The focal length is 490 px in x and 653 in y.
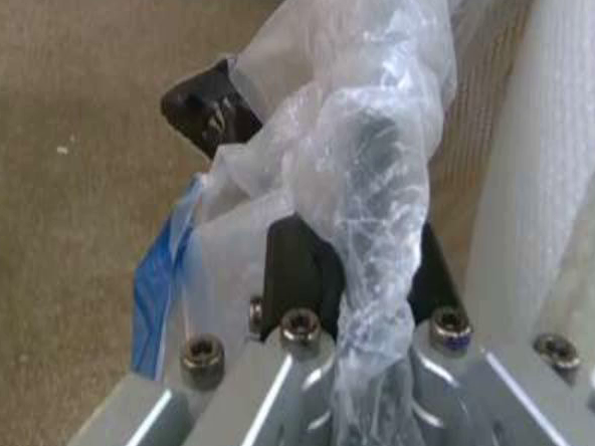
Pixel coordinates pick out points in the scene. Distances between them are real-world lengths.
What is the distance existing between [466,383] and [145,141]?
0.572 meters

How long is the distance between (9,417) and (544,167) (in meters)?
0.421

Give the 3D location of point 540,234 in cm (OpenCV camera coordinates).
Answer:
(5.9, 0.2, 11.9)

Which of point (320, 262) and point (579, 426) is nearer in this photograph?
point (579, 426)

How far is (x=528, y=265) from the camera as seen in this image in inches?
4.76

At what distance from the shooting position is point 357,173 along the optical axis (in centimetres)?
11.4

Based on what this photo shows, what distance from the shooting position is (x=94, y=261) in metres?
0.495

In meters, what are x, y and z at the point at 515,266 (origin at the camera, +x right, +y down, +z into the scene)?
(0.055, 0.008, 0.125)

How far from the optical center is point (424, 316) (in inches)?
4.26

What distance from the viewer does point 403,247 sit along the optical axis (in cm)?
11.0

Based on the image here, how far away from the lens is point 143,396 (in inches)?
3.33

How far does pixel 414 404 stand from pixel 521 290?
0.041 meters

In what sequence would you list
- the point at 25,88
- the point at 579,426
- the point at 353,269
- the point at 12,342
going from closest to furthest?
the point at 579,426 → the point at 353,269 → the point at 12,342 → the point at 25,88

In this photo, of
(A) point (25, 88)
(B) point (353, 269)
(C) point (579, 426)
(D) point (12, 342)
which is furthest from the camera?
(A) point (25, 88)

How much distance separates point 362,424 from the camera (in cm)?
9.8

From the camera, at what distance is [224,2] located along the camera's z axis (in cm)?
84.9

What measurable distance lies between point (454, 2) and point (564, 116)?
42mm

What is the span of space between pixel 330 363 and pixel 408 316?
1.9cm

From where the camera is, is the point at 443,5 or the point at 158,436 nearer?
the point at 158,436

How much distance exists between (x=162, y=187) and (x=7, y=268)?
0.574 feet

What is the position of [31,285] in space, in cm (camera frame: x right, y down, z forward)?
(-25.0, 4.4, 46.1)

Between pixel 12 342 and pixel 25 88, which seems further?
pixel 25 88

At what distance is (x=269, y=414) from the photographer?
81mm
